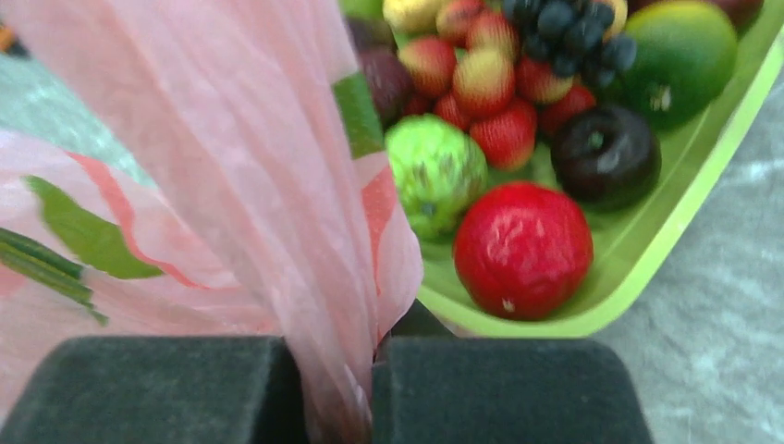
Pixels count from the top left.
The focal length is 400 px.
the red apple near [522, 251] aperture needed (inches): 2.8
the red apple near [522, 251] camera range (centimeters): 19.5
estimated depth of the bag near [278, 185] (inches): 2.6
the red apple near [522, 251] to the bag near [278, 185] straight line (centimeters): 15.2
